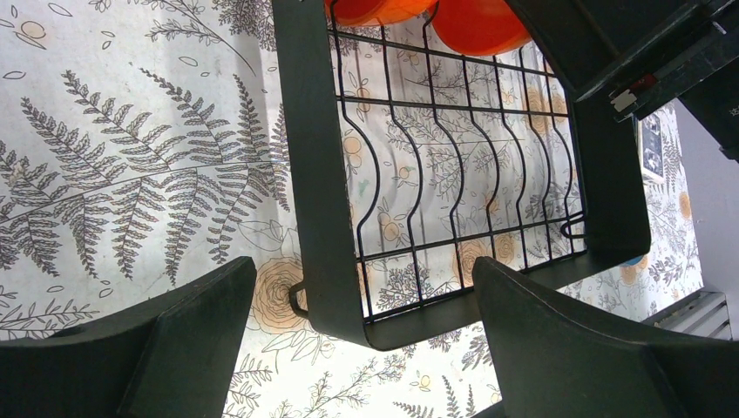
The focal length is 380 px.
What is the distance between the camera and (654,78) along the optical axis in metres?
0.169

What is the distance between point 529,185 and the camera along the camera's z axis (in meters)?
0.334

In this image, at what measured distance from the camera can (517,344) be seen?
0.347 feet

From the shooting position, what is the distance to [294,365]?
20.0 centimetres

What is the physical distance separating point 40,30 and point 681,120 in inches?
29.48

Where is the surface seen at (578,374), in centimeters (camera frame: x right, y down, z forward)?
(4.2, 3.3, 7.5)

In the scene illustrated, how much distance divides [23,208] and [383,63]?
0.684 ft

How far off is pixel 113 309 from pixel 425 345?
0.179m

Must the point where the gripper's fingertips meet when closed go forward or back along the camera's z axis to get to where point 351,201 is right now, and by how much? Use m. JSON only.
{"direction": "forward", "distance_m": 0.082}

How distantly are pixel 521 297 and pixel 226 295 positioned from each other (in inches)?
3.48

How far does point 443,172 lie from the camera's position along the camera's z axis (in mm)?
277

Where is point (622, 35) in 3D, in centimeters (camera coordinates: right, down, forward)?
(11.0, -7.8, 16.2)

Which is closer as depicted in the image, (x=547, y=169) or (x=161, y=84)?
(x=161, y=84)

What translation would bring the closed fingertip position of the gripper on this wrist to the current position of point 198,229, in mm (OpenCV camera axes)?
(-82, -11, 32)

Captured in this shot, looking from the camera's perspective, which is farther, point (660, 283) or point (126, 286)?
point (660, 283)

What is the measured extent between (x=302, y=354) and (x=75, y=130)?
0.151 meters

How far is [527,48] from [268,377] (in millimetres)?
353

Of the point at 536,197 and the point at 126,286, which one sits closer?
the point at 126,286

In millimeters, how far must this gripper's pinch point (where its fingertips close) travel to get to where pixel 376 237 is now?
89

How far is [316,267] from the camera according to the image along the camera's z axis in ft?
0.547

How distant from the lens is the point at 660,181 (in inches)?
18.19

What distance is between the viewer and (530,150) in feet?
1.119

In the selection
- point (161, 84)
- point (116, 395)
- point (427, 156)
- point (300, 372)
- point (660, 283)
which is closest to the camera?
point (116, 395)

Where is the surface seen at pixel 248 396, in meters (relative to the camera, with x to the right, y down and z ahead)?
(-0.061, 0.092, 0.186)

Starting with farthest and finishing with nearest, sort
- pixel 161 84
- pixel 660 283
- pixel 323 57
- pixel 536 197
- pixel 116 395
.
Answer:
pixel 660 283 > pixel 536 197 > pixel 161 84 > pixel 323 57 > pixel 116 395

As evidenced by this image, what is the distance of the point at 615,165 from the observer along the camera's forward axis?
1.031ft

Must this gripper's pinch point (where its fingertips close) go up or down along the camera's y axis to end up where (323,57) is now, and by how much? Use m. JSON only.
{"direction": "up", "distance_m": 0.081}
